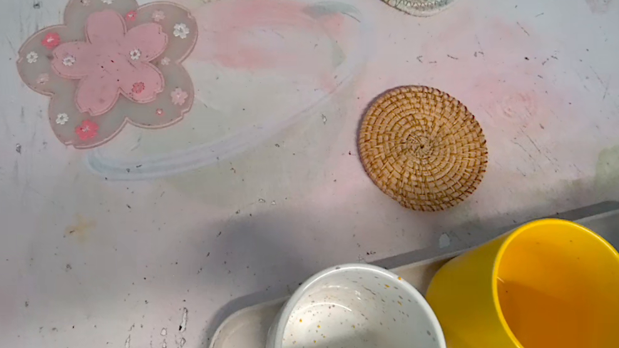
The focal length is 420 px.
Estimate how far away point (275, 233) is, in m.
0.329
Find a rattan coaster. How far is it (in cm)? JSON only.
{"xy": [421, 138], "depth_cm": 35.2}
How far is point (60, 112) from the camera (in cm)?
34.8
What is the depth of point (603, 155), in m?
0.361
